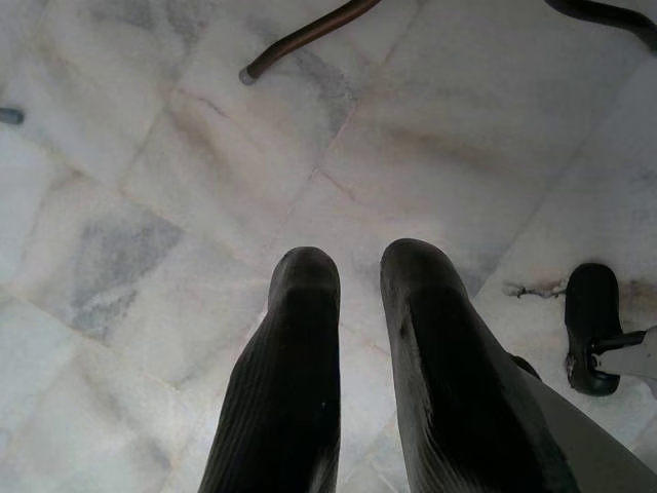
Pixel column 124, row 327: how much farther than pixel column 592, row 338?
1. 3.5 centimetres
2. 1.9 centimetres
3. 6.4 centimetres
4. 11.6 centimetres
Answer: 4
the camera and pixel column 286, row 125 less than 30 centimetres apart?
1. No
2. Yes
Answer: 1
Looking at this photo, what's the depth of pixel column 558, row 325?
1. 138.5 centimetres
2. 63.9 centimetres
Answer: 2
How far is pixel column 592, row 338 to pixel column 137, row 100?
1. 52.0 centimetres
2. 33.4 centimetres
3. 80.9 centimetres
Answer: 3
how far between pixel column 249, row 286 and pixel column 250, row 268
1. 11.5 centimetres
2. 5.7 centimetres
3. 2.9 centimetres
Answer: 3
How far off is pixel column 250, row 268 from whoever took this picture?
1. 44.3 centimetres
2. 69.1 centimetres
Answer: 2
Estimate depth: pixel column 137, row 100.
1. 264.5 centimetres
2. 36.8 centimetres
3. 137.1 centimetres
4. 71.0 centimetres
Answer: 4
